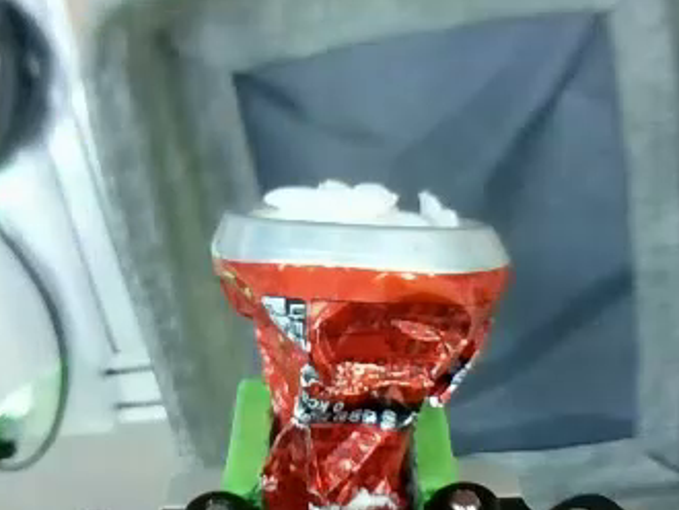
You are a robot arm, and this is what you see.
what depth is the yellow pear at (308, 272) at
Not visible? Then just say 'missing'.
missing

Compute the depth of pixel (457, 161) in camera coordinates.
Roughly 31.4cm

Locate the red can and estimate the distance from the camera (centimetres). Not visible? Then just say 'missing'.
(359, 369), 11.4cm

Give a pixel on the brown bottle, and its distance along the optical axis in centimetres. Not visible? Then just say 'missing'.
missing

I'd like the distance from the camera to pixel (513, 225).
Roughly 31.8cm

